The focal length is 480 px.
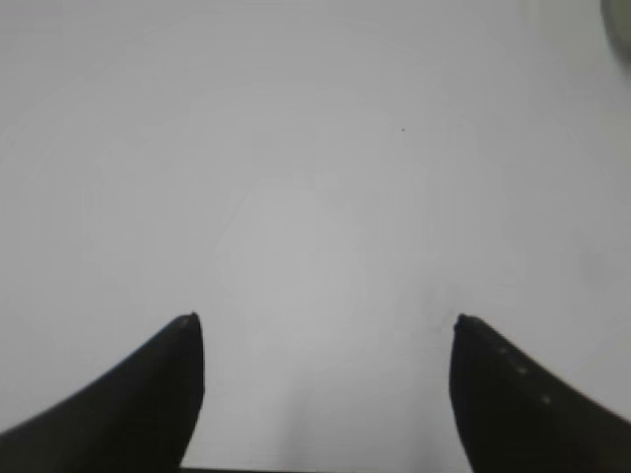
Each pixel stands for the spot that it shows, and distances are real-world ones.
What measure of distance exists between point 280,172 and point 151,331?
126mm

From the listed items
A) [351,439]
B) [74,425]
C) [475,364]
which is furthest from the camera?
[351,439]

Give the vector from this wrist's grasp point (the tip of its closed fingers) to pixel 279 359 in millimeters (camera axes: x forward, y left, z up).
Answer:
(159, 23, -48)

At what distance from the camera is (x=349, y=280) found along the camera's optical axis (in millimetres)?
295

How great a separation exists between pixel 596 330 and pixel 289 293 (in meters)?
0.178

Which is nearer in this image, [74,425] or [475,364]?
[74,425]

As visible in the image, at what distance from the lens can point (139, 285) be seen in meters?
0.295

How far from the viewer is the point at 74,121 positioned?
334mm

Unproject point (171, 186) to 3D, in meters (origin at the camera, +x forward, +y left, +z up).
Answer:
(0.317, 0.094, 0.022)

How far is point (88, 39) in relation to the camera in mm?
356

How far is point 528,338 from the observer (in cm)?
27.8

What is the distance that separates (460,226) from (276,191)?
4.67 inches

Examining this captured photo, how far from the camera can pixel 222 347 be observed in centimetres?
28.3

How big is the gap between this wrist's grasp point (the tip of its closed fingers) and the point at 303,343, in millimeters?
168

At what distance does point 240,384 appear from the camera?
0.904 ft

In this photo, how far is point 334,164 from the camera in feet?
1.050

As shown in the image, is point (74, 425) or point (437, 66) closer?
point (74, 425)

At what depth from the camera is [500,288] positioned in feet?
0.948

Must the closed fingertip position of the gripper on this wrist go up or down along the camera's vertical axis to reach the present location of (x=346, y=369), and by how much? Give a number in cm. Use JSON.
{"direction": "down", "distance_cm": 5.3}

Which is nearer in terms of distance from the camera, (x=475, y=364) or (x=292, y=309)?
(x=475, y=364)

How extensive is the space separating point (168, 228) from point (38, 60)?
0.165 metres

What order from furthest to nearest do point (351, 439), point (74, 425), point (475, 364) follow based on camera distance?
point (351, 439)
point (475, 364)
point (74, 425)

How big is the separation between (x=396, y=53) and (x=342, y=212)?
0.127 m

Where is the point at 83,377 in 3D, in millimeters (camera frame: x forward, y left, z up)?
(280, 133, -90)

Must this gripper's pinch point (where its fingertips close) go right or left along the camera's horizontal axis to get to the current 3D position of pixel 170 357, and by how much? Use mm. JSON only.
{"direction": "left", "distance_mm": 31}

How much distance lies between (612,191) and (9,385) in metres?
0.379

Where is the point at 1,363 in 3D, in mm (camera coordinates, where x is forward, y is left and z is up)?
(283, 182, -83)
